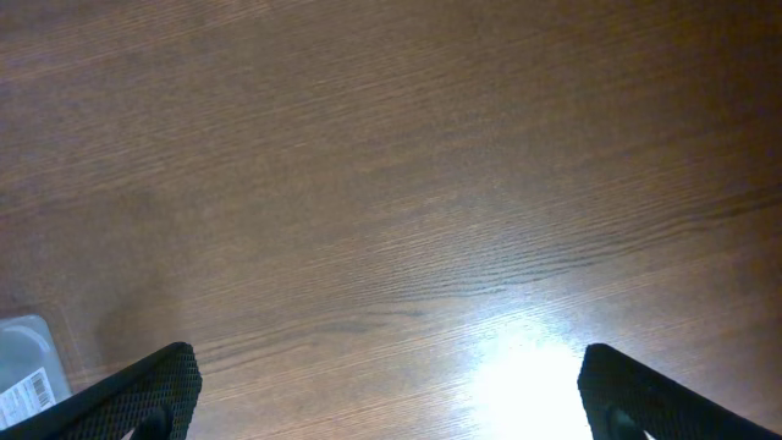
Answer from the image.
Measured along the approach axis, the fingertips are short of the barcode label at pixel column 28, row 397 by 14.1 centimeters.
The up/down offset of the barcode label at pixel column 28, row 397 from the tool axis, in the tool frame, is 17.6 centimeters down.
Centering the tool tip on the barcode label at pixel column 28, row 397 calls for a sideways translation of 27.2 centimeters to the left.
